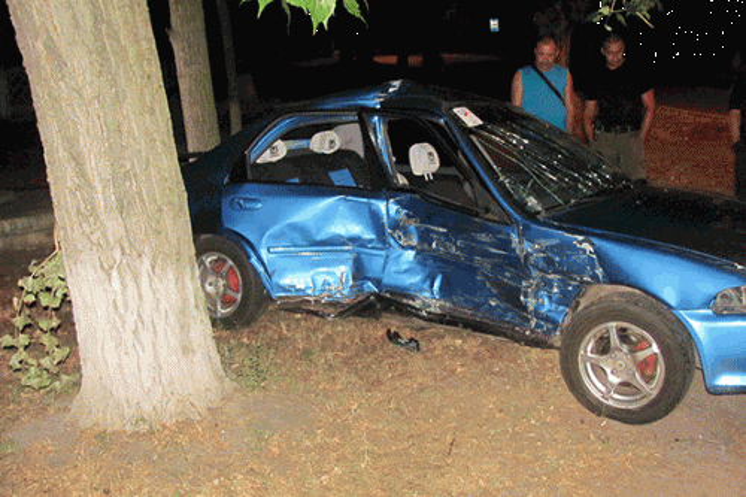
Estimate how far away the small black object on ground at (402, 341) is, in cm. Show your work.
Edge pixels: (385, 335), (420, 347)
True size: about 25.0 cm
Size in pixels = sqrt((420 - 385)^2 + (347 - 335)^2) = 37 px
Focal length: about 800 px
Distance = focal length * true size / size in pixels = 800 * 25.0 / 37 = 540.5 cm
